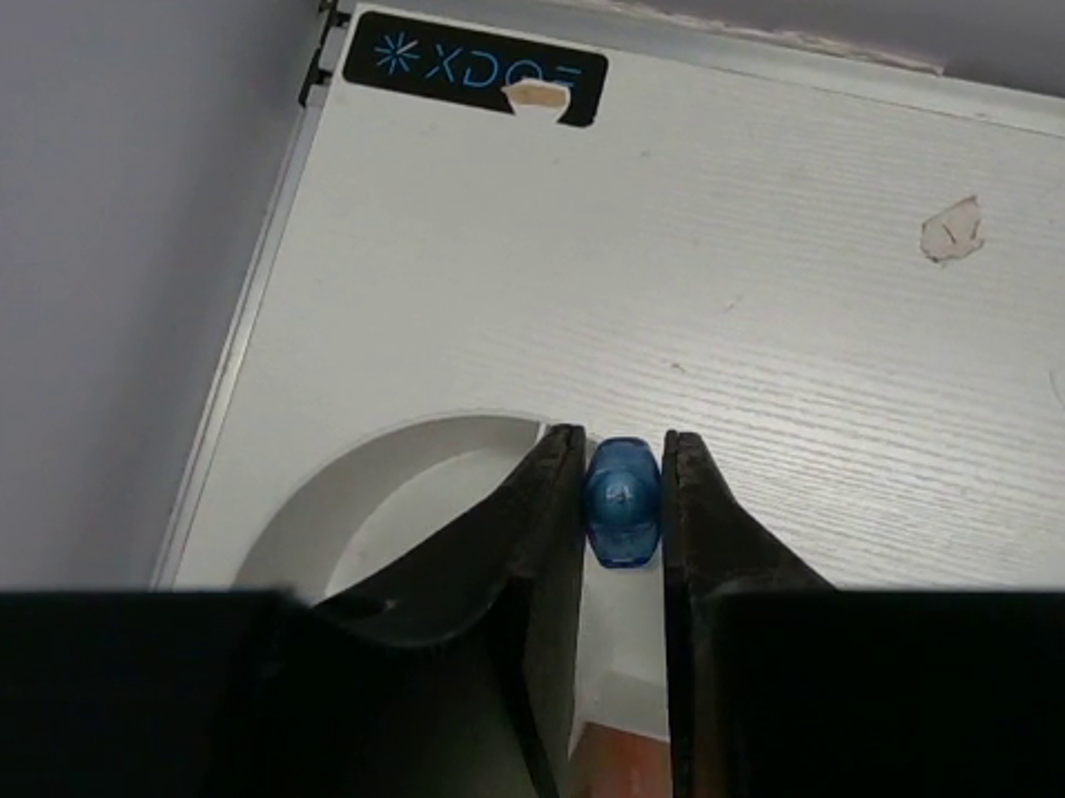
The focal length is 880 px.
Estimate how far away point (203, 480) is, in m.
0.34
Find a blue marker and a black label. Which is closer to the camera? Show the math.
Blue marker: pixel (618, 504), depth ≈ 13.0 cm
Black label: pixel (473, 65), depth ≈ 37.4 cm
Depths: 13.0 < 37.4
Closer: blue marker
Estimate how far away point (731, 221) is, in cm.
35.7
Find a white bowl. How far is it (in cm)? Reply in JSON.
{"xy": [397, 480], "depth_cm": 28.1}
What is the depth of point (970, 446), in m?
0.34
